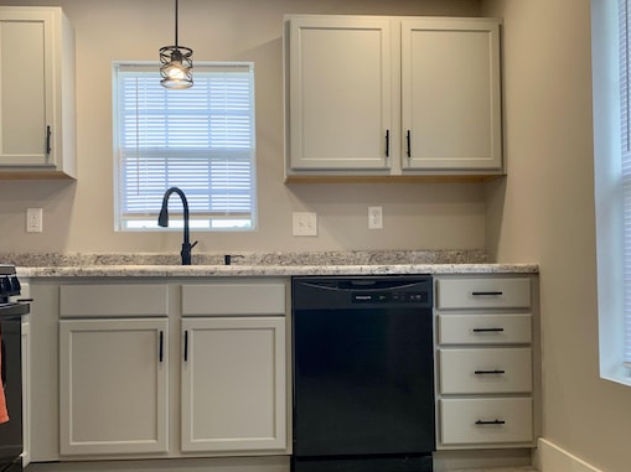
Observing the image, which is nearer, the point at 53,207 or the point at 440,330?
the point at 440,330

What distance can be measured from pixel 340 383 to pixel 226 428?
1.66 ft

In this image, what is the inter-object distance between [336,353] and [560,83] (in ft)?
4.66

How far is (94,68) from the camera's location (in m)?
3.07

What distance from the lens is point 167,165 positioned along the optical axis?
3.17 metres

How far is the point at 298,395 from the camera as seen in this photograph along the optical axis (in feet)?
8.06

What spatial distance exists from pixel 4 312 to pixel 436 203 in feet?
7.09

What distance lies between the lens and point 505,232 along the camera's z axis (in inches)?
117

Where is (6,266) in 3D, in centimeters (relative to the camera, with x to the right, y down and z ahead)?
(-106, 11, 203)

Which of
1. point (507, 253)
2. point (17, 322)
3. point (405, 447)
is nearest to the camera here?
point (17, 322)

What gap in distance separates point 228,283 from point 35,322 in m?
0.80

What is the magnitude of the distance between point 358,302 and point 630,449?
110cm

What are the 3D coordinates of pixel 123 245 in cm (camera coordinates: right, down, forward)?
(-99, 5, 305)

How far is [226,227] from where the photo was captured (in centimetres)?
314

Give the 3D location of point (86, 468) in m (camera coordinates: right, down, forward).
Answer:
(-0.96, 0.97, 2.44)

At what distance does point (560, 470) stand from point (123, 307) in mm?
1887

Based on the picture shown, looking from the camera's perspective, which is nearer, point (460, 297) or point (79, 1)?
point (460, 297)

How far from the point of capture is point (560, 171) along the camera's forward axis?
241 cm

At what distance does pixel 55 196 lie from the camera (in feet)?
9.96

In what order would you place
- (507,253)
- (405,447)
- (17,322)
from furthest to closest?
(507,253), (405,447), (17,322)

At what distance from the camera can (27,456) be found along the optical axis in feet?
7.66

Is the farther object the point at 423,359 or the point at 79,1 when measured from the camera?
the point at 79,1

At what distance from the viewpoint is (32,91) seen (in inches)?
110
